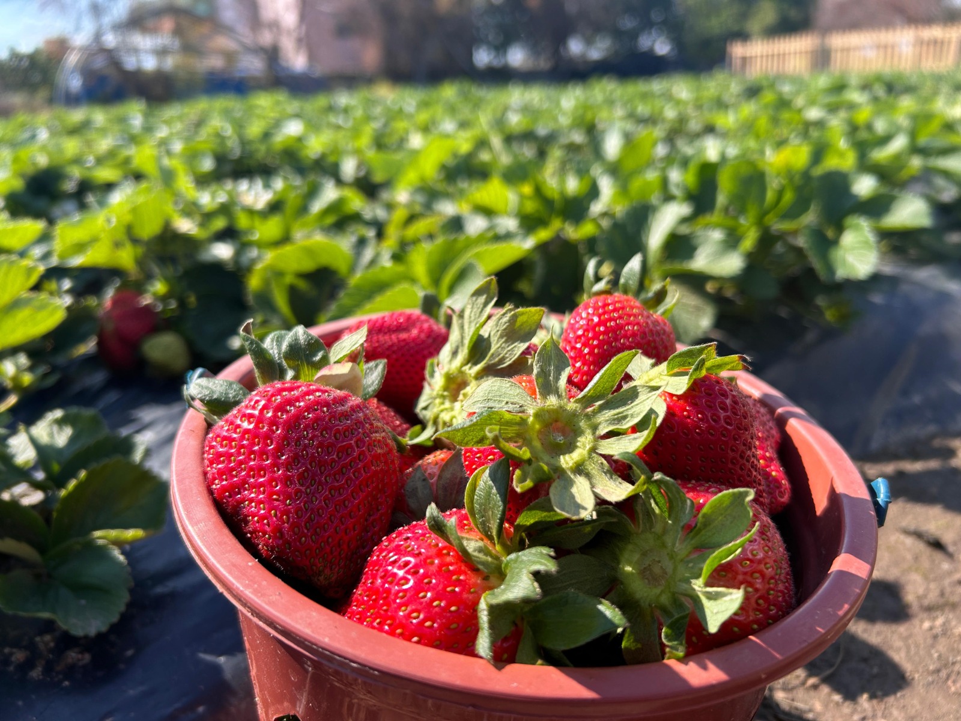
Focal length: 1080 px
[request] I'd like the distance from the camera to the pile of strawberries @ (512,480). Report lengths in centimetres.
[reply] Roughly 22.2 cm
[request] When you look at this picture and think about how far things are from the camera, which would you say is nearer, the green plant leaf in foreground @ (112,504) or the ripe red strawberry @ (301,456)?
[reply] The ripe red strawberry
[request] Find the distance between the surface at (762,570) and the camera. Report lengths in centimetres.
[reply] Roughly 21.8 cm
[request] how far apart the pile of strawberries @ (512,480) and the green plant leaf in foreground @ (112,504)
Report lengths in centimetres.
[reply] Roughly 17.4 cm
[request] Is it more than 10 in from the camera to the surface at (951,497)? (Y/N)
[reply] Y
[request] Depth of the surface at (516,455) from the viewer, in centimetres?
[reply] Roughly 21.2 cm
